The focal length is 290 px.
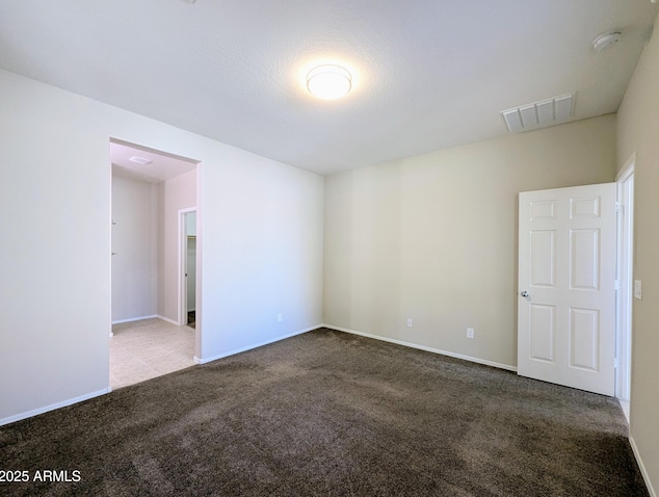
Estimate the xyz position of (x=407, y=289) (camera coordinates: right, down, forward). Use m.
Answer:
(1.15, 0.60, 4.31)

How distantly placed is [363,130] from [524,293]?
2548mm

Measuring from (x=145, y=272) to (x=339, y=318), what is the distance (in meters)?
4.13

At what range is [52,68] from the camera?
89.6 inches

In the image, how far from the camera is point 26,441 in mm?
2086

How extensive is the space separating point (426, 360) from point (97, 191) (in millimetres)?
4042

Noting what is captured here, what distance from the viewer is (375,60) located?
2.11 m

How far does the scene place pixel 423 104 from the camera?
8.95 ft

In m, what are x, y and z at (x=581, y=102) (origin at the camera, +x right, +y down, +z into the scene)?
(2.30, -1.33, 2.69)

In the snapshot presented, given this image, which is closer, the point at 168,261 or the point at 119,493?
the point at 119,493

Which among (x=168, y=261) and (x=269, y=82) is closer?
(x=269, y=82)

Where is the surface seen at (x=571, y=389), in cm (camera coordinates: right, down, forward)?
(240, 140, 294)

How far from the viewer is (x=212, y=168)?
371 cm

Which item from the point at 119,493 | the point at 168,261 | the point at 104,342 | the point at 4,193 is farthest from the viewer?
the point at 168,261

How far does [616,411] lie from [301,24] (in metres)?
3.89

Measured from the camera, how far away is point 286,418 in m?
2.41

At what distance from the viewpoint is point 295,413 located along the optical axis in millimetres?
2487

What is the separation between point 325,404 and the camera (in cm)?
263

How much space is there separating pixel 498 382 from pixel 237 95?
383 centimetres

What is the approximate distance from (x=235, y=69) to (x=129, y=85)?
39.5 inches

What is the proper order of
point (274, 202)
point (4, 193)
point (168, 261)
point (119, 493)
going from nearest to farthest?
point (119, 493) < point (4, 193) < point (274, 202) < point (168, 261)

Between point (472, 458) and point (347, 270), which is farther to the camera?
point (347, 270)

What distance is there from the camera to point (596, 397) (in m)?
2.77
